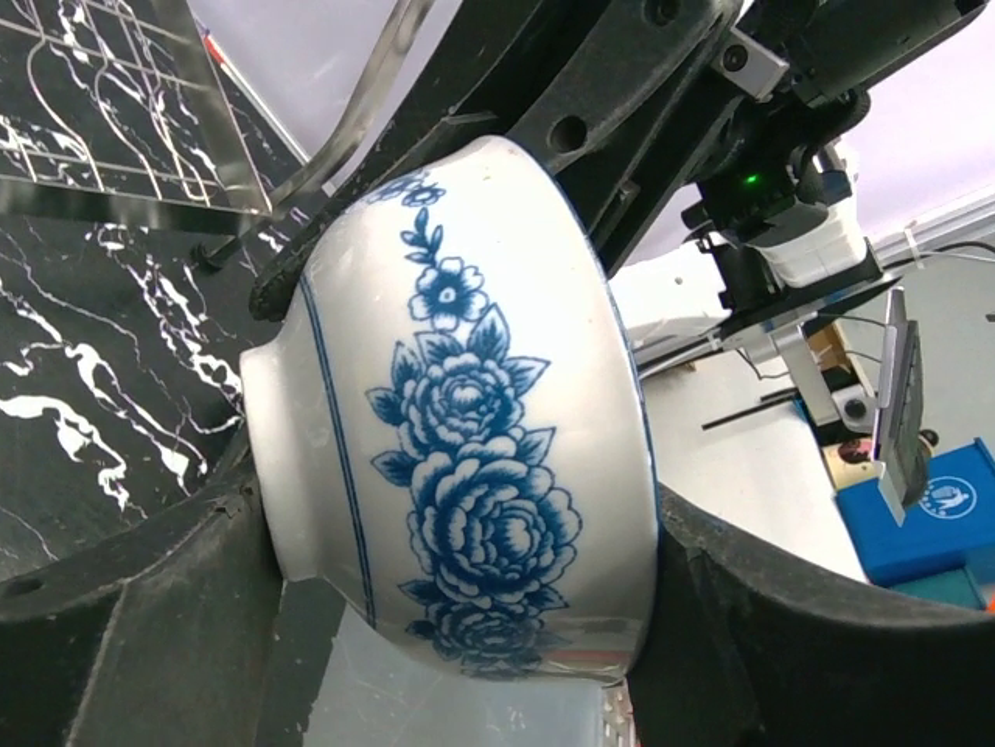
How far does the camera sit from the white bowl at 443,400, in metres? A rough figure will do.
~0.10 metres
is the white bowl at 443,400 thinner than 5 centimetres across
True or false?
false
